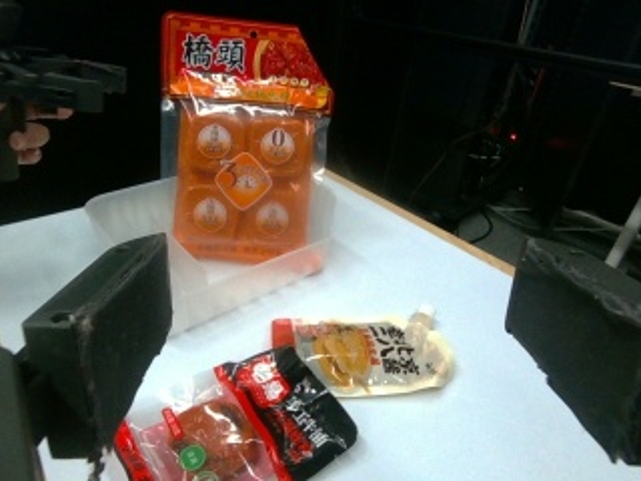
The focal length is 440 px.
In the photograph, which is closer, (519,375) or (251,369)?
(251,369)

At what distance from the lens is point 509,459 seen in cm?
33.4

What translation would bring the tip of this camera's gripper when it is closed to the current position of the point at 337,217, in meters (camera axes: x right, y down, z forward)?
(0.021, -0.039, 0.508)

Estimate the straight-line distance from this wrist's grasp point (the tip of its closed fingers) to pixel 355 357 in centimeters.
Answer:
28.6

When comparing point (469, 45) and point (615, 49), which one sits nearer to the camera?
point (469, 45)

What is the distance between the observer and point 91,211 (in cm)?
40.7

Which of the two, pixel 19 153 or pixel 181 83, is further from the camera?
pixel 181 83

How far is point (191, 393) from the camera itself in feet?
1.134

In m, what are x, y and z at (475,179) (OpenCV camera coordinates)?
(0.669, -0.265, 1.924)

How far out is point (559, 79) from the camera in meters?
1.896

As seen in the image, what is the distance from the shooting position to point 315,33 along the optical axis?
148.1 cm

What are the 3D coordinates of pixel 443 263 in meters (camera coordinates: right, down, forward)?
(0.152, 0.028, 0.549)

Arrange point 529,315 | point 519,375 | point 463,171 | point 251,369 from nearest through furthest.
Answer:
point 529,315
point 251,369
point 519,375
point 463,171

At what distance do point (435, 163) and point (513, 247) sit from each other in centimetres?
49.7

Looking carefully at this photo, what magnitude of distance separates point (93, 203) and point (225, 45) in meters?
0.215

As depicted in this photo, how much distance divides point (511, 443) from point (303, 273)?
0.822 ft

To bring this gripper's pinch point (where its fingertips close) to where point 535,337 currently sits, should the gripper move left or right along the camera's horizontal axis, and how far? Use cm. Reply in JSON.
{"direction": "right", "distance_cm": 4.0}

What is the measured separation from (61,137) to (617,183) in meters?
2.080

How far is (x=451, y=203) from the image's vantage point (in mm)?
1779

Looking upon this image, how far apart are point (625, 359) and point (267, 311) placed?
392mm

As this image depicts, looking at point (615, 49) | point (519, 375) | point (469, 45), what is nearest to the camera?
point (519, 375)

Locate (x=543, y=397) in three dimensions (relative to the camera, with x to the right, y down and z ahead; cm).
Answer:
(19.3, 13.7, 38.8)

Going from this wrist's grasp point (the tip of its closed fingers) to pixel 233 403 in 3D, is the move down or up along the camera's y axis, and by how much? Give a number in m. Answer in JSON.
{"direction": "down", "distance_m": 0.117}

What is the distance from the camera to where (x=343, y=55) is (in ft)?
5.006

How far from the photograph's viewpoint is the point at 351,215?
0.630 meters

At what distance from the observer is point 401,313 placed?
18.19 inches

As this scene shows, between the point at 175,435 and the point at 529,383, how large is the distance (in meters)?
0.305
